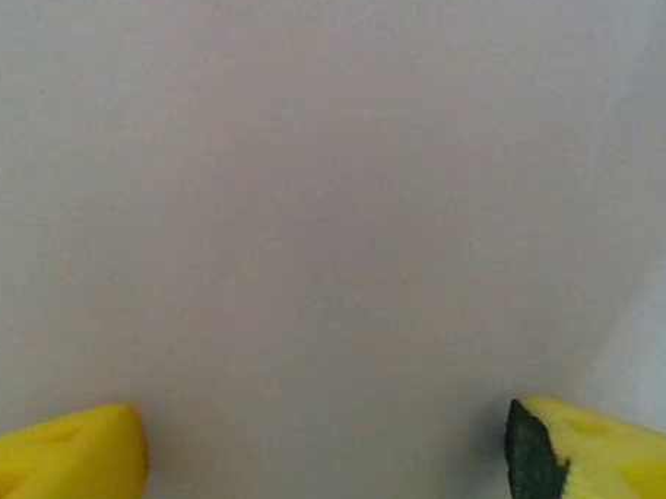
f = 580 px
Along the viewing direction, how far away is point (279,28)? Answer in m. 0.086 meters
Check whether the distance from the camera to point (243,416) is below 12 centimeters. yep
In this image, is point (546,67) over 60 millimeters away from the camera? yep
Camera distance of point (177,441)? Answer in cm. 9.5 centimeters
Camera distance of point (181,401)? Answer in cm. 9.4 centimeters
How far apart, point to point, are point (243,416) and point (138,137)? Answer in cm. 4.8 centimeters
